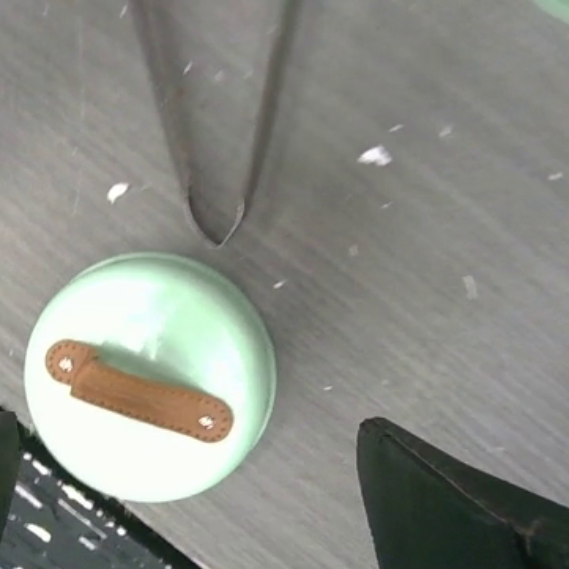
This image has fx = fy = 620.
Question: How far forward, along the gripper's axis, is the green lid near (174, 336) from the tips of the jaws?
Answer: approx. 0.084 meters

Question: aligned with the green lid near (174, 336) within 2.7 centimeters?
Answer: no

